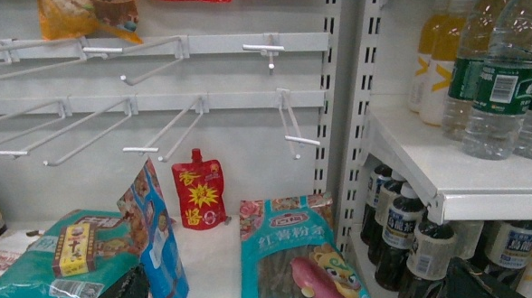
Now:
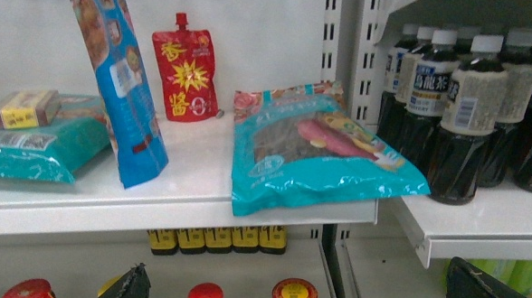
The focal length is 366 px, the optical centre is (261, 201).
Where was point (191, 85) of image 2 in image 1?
[204, 202]
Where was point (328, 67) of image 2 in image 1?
[320, 179]
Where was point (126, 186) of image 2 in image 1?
out of view
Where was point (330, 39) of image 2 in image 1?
[321, 158]
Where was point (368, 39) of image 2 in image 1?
[353, 159]
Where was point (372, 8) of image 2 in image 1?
[356, 137]
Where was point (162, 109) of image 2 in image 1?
[178, 214]
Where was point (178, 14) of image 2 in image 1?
[194, 151]
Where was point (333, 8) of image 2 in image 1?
[323, 136]
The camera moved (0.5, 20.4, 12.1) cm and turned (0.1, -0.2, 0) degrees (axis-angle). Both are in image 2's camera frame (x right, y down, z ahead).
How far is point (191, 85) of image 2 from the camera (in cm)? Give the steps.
Same point in image 1: (204, 202)
Lens distortion: small
With the camera's turn undone = (204, 202) rotated by (-0.1, 0.2, 0) degrees = (205, 203)
Shift in y = 203 − 85 = 118 px
Pixels from centre = 203 − 201 = 2 px
Depth = (focal length × move down − pixels from centre × move ahead) / shift = (366 × 20.4 − 2 × 12.1) / 118 = (7466.4 − 24.2) / 118 = 7442.2 / 118 = 63.1 cm
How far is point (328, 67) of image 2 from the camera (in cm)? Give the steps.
Same point in image 1: (320, 179)
Lens distortion: small
With the camera's turn undone = (320, 179) rotated by (-0.1, 0.2, 0) degrees = (321, 180)
Shift in y = 180 − 67 = 113 px
Pixels from centre = 180 − 201 = -21 px
Depth = (focal length × move down − pixels from centre × move ahead) / shift = (366 × 20.4 − (-21) × 12.1) / 113 = (7466.4 − (-254.1)) / 113 = 7720.5 / 113 = 68.3 cm
